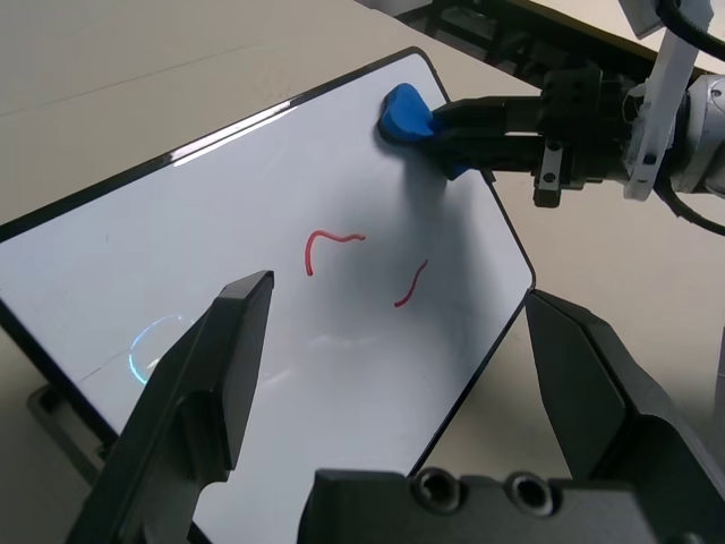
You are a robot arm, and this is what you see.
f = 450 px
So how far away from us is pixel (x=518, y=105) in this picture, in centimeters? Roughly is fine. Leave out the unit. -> 27
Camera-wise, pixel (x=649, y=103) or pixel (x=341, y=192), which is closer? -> pixel (x=649, y=103)
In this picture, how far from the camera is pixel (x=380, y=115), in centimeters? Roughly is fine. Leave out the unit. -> 30
